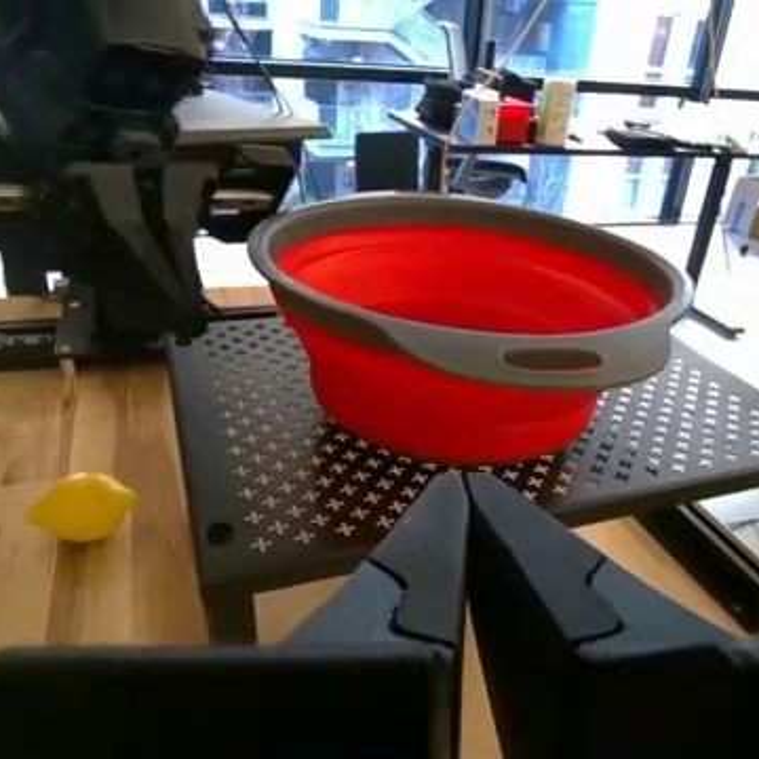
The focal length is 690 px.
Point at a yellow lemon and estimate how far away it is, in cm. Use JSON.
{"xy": [83, 507], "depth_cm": 42.1}
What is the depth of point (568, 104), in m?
2.49
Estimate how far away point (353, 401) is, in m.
0.30
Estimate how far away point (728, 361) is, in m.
2.80
